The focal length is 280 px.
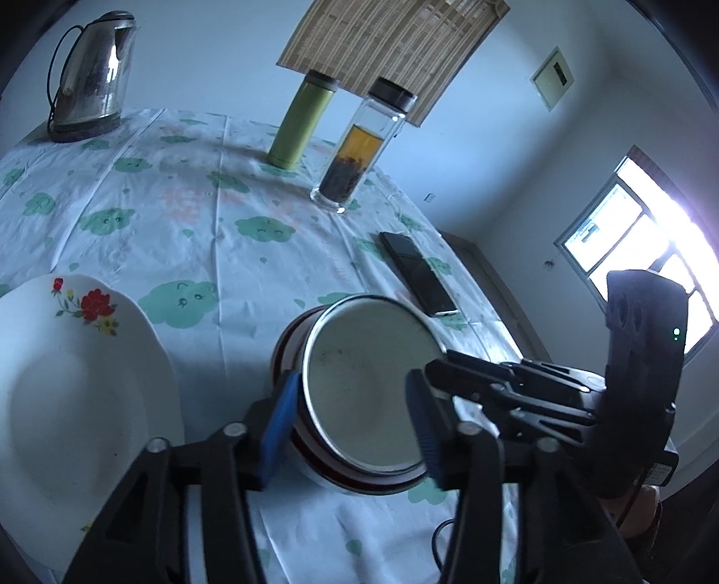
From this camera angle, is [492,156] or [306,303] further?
[492,156]

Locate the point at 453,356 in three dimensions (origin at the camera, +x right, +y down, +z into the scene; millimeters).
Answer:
(69, 33, 176)

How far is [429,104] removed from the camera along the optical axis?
5.225 feet

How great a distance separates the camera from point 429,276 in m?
0.411

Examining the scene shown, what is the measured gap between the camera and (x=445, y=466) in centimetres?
6.6

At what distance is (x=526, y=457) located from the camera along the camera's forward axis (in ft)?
0.202

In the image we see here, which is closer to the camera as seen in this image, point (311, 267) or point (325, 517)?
point (325, 517)

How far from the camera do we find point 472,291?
48.3cm

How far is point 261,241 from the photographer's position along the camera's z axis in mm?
284

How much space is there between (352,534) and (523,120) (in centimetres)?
311.3

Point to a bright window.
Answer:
(647, 251)

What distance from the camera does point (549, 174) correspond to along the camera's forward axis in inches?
93.19

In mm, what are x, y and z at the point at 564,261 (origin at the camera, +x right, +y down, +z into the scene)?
(2378, -513, 2357)

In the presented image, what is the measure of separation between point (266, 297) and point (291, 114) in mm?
334

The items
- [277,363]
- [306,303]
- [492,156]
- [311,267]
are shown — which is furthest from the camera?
[492,156]

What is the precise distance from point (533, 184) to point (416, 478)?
3.635 metres

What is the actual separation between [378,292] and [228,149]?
0.359m

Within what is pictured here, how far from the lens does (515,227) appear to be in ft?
9.245
